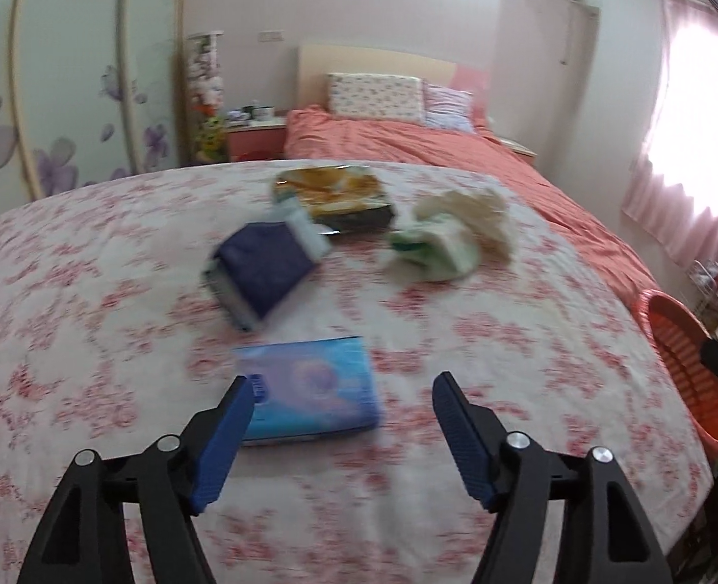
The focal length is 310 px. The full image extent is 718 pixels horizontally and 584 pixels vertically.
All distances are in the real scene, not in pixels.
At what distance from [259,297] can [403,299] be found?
106 millimetres

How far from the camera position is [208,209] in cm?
31.4

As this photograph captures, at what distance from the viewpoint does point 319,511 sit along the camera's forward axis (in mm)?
118

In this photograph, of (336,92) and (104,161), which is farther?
(336,92)

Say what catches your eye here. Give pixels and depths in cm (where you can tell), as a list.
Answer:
- dark blue packet [265,268]: 18.8 cm
- basket [688,365]
- light blue tissue pack [313,390]: 14.6 cm
- pink flowered cloth [66,324]

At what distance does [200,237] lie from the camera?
27.2cm

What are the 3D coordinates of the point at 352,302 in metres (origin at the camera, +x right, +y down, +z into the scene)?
(-0.005, 0.008, 0.226)

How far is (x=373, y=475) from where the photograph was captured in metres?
0.14

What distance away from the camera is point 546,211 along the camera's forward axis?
1141mm

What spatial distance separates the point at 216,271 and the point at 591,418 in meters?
0.27

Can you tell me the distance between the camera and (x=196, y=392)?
0.16 meters

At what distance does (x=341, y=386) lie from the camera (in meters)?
0.15

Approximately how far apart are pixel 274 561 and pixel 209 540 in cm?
3.1

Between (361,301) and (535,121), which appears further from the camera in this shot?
(535,121)

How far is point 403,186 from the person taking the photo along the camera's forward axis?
0.41 metres

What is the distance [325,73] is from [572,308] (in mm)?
2276

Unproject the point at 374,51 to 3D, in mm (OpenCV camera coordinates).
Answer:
(132, -1757, 1805)

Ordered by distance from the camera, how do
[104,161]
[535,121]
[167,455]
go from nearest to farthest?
[167,455] → [104,161] → [535,121]
